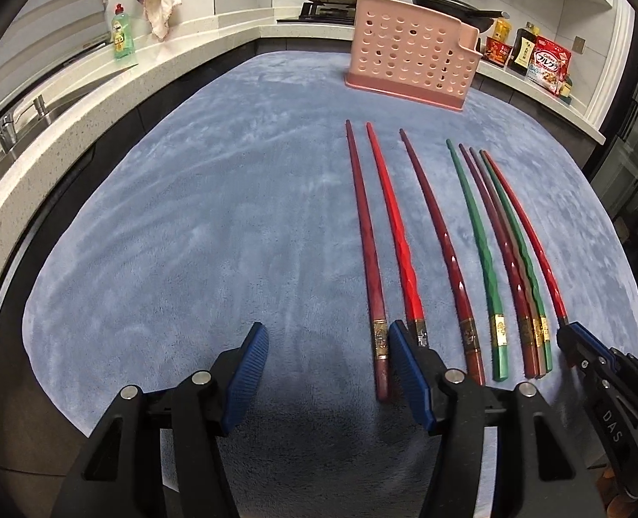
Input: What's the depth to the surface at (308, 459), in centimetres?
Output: 9.1 cm
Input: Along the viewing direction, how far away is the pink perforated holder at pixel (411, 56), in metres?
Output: 0.257 m
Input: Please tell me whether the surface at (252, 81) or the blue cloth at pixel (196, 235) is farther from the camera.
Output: the surface at (252, 81)
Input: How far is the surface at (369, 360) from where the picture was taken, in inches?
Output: 4.7 in
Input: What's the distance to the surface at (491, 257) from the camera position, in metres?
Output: 0.155 m
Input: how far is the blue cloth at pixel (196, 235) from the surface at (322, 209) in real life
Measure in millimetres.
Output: 83 mm
